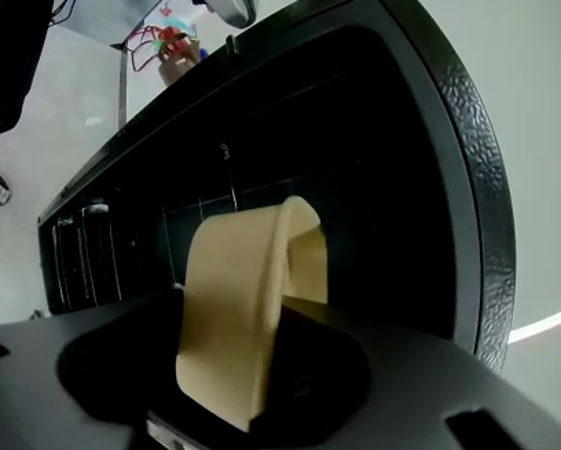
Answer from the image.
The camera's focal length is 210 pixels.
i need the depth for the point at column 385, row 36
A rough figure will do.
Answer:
It's roughly 9 cm from the lens.
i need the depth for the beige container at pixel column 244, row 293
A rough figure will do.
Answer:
It's roughly 8 cm from the lens.
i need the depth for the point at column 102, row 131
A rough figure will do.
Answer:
It's roughly 71 cm from the lens.
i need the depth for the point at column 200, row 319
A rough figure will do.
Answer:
It's roughly 9 cm from the lens.
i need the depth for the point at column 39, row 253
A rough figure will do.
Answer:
It's roughly 45 cm from the lens.
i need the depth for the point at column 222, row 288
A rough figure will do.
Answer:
It's roughly 9 cm from the lens.
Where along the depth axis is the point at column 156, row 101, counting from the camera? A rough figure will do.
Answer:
I'd say 14 cm.
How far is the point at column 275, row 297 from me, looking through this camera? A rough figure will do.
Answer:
Maybe 8 cm.
